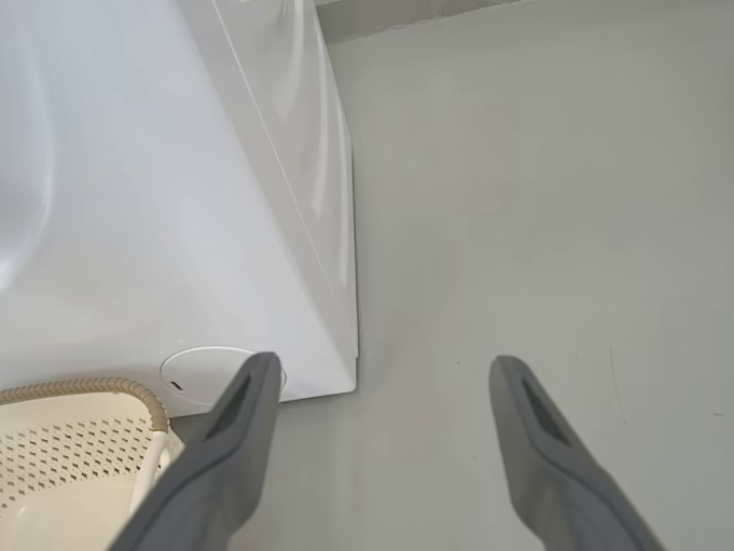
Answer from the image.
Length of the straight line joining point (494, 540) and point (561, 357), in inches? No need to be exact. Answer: approx 7 inches
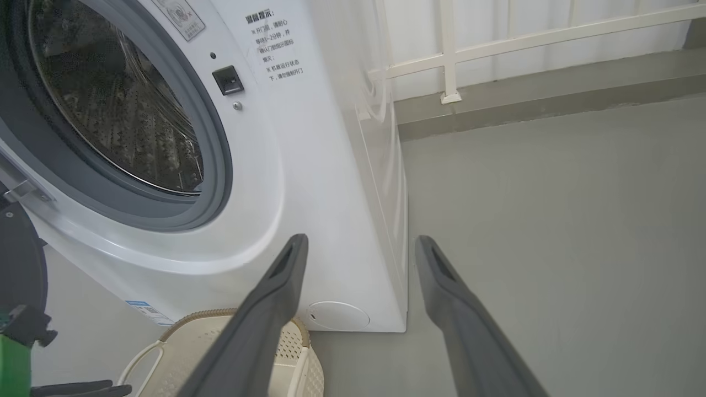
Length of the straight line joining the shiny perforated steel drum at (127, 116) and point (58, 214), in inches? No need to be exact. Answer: approx 9 inches
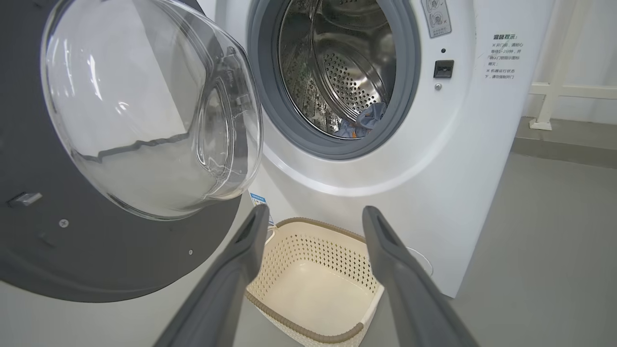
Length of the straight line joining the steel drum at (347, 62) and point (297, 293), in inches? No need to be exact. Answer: approx 25 inches
